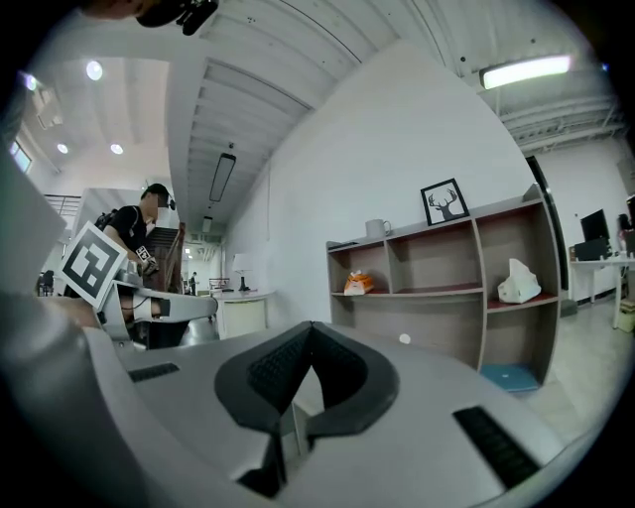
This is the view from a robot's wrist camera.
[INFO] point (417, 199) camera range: 0.57m
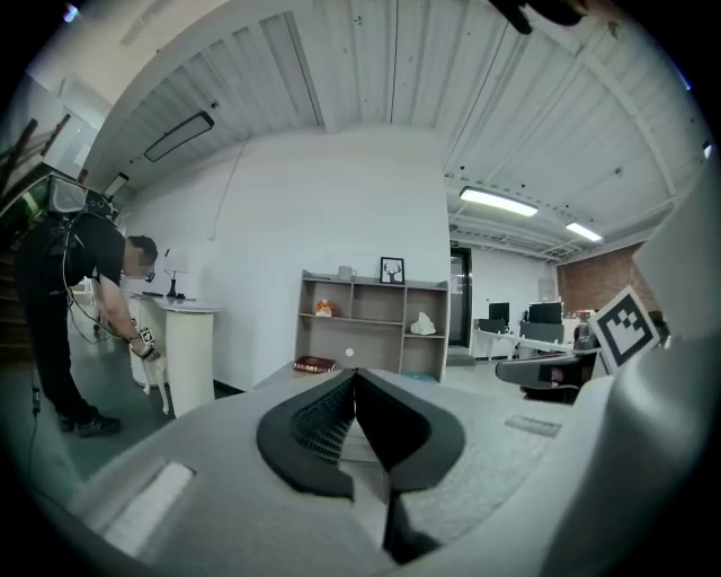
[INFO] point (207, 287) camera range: 1.18m
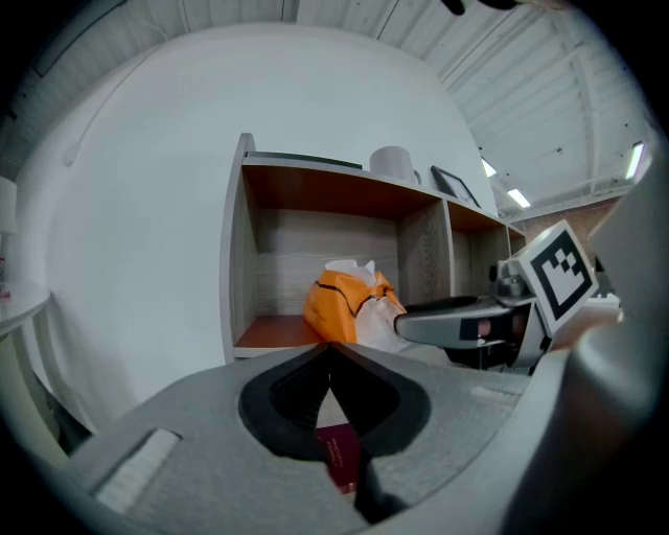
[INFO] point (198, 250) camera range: 0.24m
